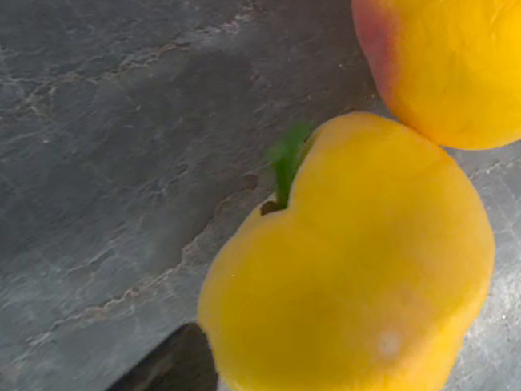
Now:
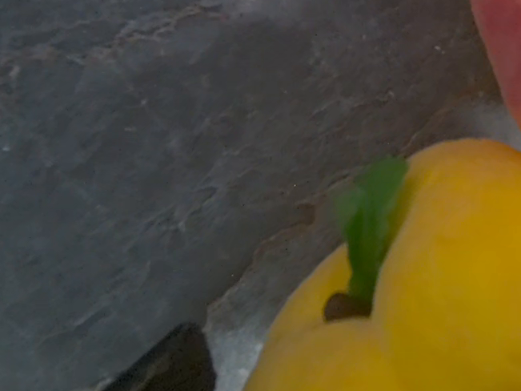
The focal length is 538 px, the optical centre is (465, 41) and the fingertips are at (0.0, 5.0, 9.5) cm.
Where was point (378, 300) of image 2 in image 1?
[291, 195]
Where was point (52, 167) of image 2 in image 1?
[76, 153]
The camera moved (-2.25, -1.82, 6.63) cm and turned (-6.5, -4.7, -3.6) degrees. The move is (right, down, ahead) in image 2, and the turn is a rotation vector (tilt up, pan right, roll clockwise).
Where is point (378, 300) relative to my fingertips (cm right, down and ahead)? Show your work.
In image 1: (291, 195)
Lens distortion: small
Without the rotation = (291, 195) rotated by (6.5, 4.7, 3.6) degrees = (335, 119)
Disparity in y = 119 − 300 = -181 px
Pixels from centre = 119 − 41 = 78 px
Depth = (focal length × move down − pixels from centre × move ahead) ÷ disparity = (538 × (-1.82) − 78 × 6.63) ÷ (-181) = (-979.16 − 517.14) ÷ (-181) = -1496.3 ÷ (-181) = 8.3 cm
Right of the camera ≈ -1.3 cm
Down from the camera ≈ 3.7 cm
Offset = (right, down, depth) − fingertips = (-1.3, 3.7, 8.3) − (0.0, 5.0, 9.5) = (-1.3, -1.3, -1.2) cm
Between the fingers? maybe
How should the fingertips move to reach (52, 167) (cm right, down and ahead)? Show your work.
In image 1: (76, 153)
Lens distortion: small
Without the rotation = (76, 153) rotated by (6.5, 4.7, 3.6) degrees = (140, 65)
Disparity in y = 65 − 167 = -102 px
Pixels from centre = 65 − 41 = 24 px
Depth = (focal length × move down − pixels from centre × move ahead) ÷ disparity = (538 × (-1.82) − 24 × 6.63) ÷ (-102) = (-979.16 − 159.12) ÷ (-102) = -1138.28 ÷ (-102) = 11.2 cm
Right of the camera ≈ -8.6 cm
Down from the camera ≈ 2.4 cm
Offset = (right, down, depth) − fingertips = (-8.6, 2.4, 11.2) − (0.0, 5.0, 9.5) = (-8.6, -2.6, 1.7) cm
Between the fingers? no
